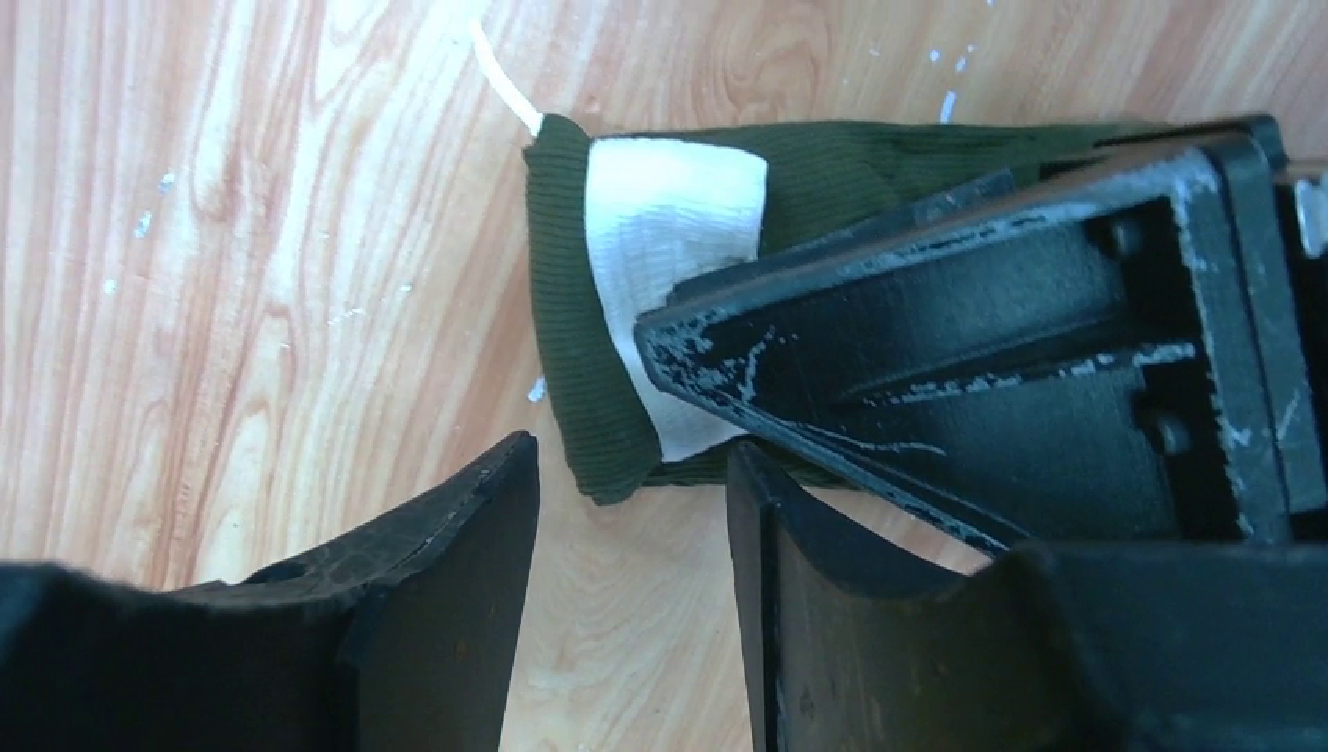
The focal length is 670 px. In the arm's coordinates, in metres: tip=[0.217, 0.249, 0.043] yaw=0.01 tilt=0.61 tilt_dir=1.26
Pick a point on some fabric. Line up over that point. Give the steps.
Fabric: pixel (675, 191)
Going straight down, the gripper lands at: (620, 430)
Offset right in the image ≈ 0.015 m
Offset up in the image ≈ 0.056 m
Image right, in the arm's axes = (cos(yaw), sin(yaw)) = (cos(0.01), sin(0.01)) = (1.000, 0.010)
Image up, in the arm's axes = (-sin(yaw), cos(yaw)) = (-0.010, 1.000)
Move = offset right × image right + offset up × image up = 0.015 × (1.000, 0.010) + 0.056 × (-0.010, 1.000) = (0.014, 0.056) m
Target = tip + move = (0.217, 0.249) + (0.014, 0.056) = (0.231, 0.305) m
Distance to move = √(0.014² + 0.056²) = 0.058 m
Lined up already (within 0.02 m)? 0.058 ≥ 0.02, so no
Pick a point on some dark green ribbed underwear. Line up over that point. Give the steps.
Dark green ribbed underwear: pixel (851, 168)
Going straight down, the gripper lands at: (620, 430)
Offset right in the image ≈ 0.059 m
Offset up in the image ≈ 0.060 m
Image right, in the arm's axes = (cos(yaw), sin(yaw)) = (cos(0.01), sin(0.01)) = (1.000, 0.010)
Image up, in the arm's axes = (-sin(yaw), cos(yaw)) = (-0.010, 1.000)
Move = offset right × image right + offset up × image up = 0.059 × (1.000, 0.010) + 0.060 × (-0.010, 1.000) = (0.058, 0.061) m
Target = tip + move = (0.217, 0.249) + (0.058, 0.061) = (0.275, 0.310) m
Distance to move = √(0.058² + 0.061²) = 0.084 m
Lined up already (within 0.02 m)? 0.084 ≥ 0.02, so no
